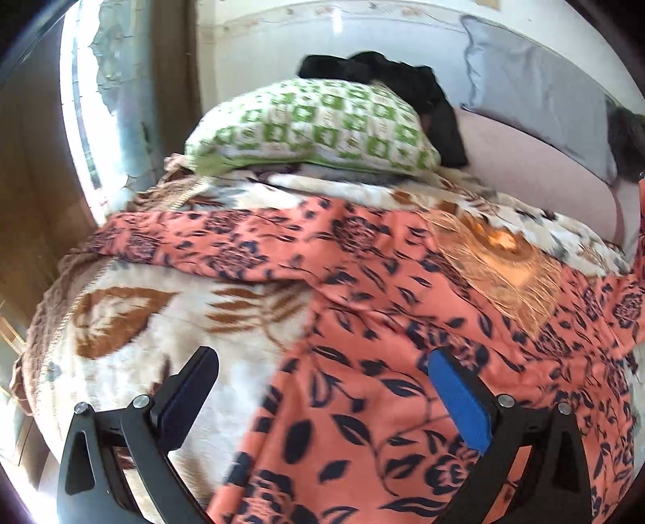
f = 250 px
Looking at this photo, what's the depth of the spot at column 277, row 103? No need to be exact.
=> 37 cm.
Taking depth into account, what's the distance between the spot at column 277, row 103 and the spot at column 149, row 106? No need to be exact.
=> 64 cm.
What's the depth of the spot at column 179, row 424 in this frame? No need to be exact.
=> 7 cm.
is the spot at column 309, row 252 closer than 10 cm to the camera
=> No.
Which one is more in the foreground, the spot at column 415, row 241 or the spot at column 275, row 344?
=> The spot at column 275, row 344.
How far from the camera would you say the spot at column 149, row 106 is? No need to be exact.
=> 56 cm.
